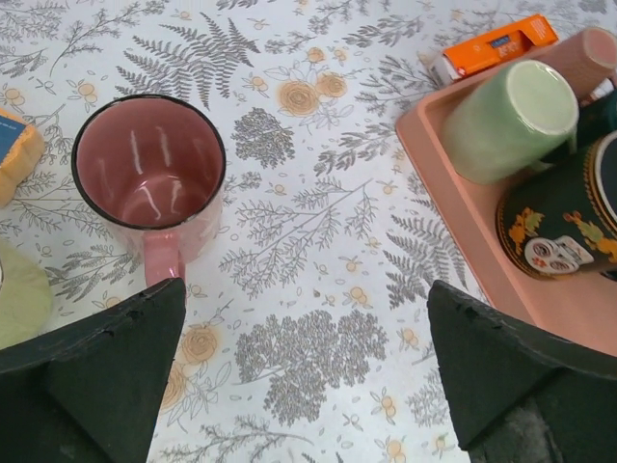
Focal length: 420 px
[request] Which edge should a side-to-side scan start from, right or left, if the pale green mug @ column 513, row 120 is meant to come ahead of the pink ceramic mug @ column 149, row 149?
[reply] right
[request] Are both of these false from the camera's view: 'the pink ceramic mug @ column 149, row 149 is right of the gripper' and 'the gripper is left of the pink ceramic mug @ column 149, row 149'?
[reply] yes
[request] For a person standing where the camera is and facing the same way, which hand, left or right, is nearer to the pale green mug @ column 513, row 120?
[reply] right
